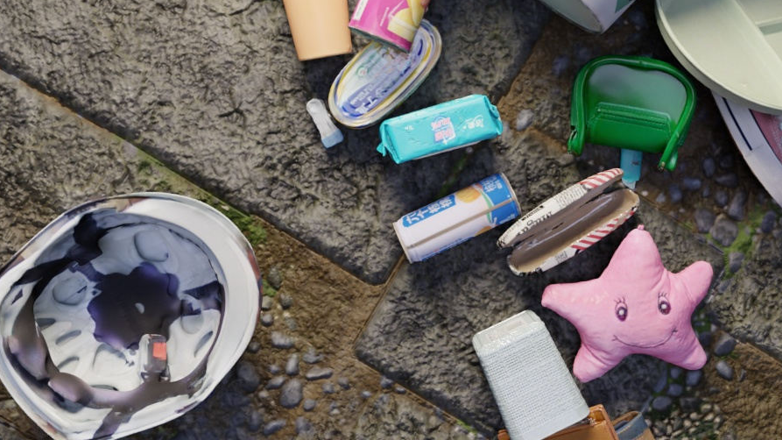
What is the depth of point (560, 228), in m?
0.852
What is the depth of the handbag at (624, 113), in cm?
87.9
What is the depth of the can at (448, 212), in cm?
88.5
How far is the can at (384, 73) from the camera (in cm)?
88.0
